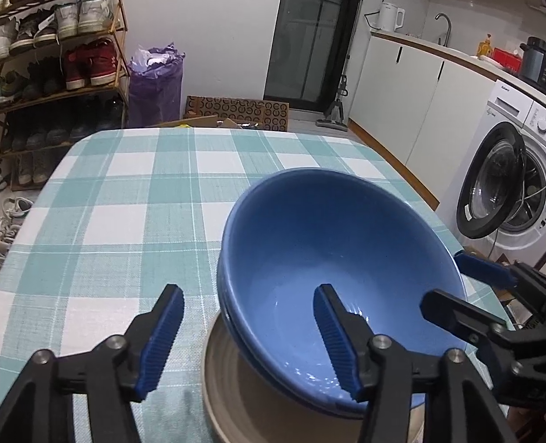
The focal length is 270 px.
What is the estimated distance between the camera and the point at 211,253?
0.961 feet

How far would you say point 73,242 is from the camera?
252 millimetres

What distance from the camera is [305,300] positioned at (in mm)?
191

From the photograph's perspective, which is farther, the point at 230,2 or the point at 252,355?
the point at 230,2

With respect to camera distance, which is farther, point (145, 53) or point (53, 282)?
point (145, 53)

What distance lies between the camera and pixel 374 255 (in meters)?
0.21

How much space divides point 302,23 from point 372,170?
1.61 m

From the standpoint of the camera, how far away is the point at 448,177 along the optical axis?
122.3 centimetres

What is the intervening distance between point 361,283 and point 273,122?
45.73 inches

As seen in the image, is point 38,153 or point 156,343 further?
point 38,153

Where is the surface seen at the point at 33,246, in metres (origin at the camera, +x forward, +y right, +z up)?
(0.229, -0.287, -0.031)

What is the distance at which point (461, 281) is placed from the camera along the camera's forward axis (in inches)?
6.08

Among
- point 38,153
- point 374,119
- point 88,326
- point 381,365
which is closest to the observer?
point 381,365

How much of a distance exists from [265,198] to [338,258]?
86 mm

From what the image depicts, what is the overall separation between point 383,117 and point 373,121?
0.392ft

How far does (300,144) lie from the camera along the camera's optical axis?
0.56 m

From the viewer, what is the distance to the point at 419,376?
65 millimetres

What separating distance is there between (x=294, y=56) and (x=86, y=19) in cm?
149.7

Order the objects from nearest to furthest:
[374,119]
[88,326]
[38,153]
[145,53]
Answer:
[88,326] < [145,53] < [38,153] < [374,119]

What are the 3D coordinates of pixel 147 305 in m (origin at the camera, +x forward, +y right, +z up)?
(0.224, -0.117, -0.080)

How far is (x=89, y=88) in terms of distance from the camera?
71.5 centimetres

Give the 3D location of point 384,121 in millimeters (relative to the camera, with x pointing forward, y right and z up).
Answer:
(1685, 797, 693)

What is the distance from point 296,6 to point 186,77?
1088mm
